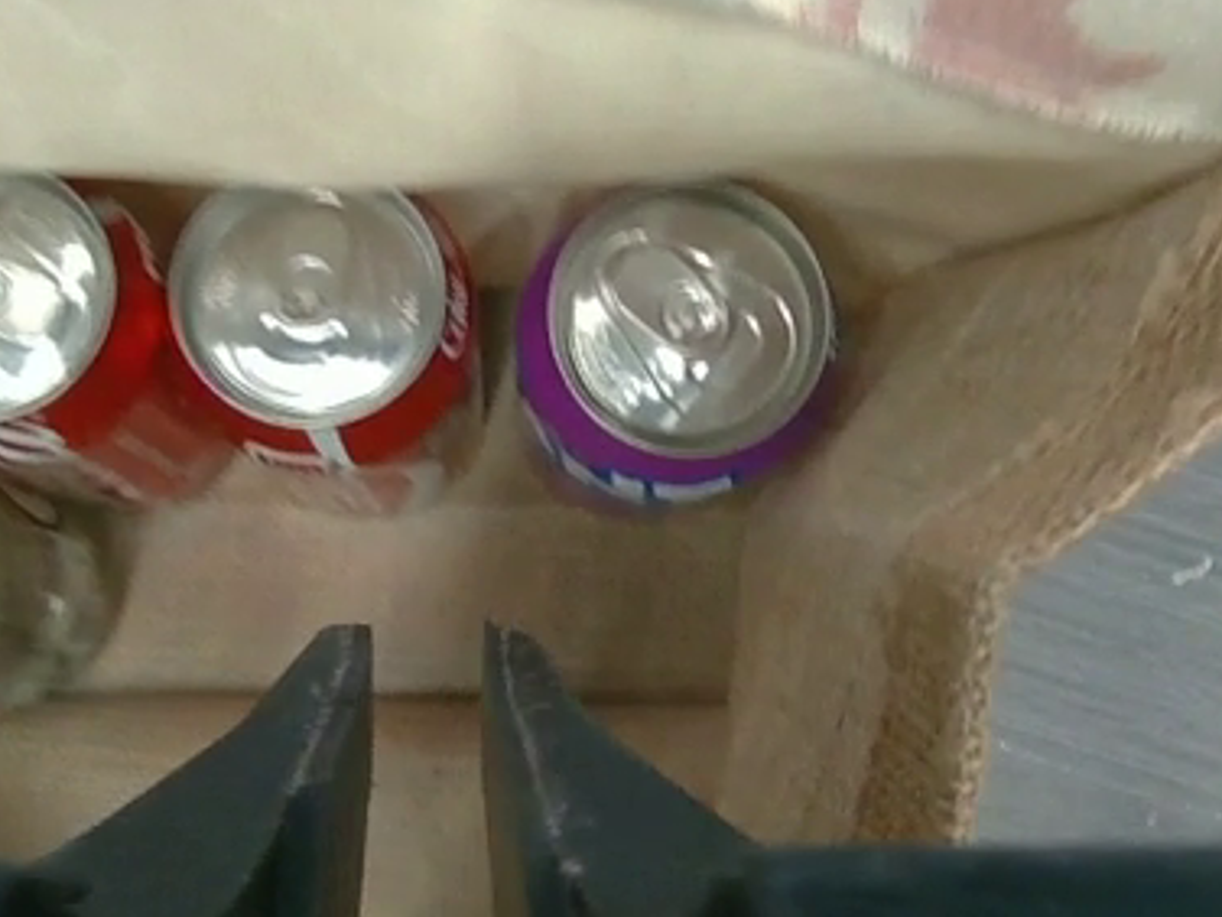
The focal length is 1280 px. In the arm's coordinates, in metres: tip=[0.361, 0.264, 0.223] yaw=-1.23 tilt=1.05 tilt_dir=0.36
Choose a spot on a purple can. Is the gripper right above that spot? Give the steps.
Purple can: pixel (674, 343)
Going straight down, the gripper lands at: (467, 699)
Gap right in the image ≈ 0.043 m
Gap up in the image ≈ 0.064 m
Image right, in the arm's axes = (cos(yaw), sin(yaw)) = (cos(-1.23), sin(-1.23)) = (0.334, -0.942)
Image up, in the arm's axes = (-sin(yaw), cos(yaw)) = (0.942, 0.334)
Move = gap right × image right + gap up × image up = 0.043 × (0.334, -0.942) + 0.064 × (0.942, 0.334) = (0.075, -0.019) m
Goal = tip + move = (0.361, 0.264) + (0.075, -0.019) = (0.436, 0.245) m
Distance to move = √(0.075² + (-0.019)²) = 0.077 m
Lined up (within 0.02 m)? 0.077 ≥ 0.02, so no
